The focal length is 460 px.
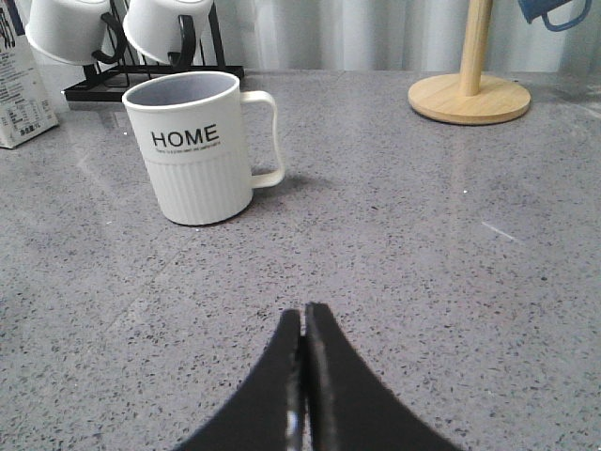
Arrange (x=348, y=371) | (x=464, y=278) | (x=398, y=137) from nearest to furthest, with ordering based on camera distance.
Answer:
(x=348, y=371) → (x=464, y=278) → (x=398, y=137)

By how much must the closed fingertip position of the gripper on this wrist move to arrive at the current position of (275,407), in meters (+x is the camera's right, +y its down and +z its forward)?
(-0.005, -0.002, -0.045)

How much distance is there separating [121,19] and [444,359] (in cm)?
60.3

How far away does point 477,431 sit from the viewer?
19.4 cm

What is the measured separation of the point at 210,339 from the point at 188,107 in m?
0.143

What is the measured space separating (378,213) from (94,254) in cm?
20.6

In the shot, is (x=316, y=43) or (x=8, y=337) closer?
(x=8, y=337)

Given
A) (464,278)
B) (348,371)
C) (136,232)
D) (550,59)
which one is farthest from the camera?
(550,59)

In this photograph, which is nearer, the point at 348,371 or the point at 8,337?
the point at 348,371

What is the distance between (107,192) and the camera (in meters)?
0.406

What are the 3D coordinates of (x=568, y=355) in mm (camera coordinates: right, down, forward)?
(127, 67, 222)

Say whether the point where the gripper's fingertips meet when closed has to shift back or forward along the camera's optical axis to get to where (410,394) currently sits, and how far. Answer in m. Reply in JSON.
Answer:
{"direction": "forward", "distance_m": 0.094}

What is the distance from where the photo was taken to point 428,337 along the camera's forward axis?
23.8 centimetres

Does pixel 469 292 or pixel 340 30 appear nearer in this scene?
pixel 469 292

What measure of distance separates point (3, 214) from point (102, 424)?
257 mm

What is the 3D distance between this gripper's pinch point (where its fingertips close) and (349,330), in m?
0.134

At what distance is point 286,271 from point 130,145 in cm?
29.2

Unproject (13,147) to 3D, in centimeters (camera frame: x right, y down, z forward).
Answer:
(-32.3, -7.6, 51.5)

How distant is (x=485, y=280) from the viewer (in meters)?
0.272

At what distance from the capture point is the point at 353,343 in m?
0.238

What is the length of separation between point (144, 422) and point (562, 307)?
0.219m

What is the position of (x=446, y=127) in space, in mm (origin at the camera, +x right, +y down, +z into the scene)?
(144, -89, 467)

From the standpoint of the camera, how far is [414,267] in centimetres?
28.7

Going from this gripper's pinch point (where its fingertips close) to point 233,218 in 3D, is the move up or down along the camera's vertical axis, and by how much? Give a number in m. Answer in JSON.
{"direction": "up", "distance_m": 0.030}

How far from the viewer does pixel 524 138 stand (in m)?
0.431

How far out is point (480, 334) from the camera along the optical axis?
0.237 metres

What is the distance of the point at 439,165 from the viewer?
0.399 metres
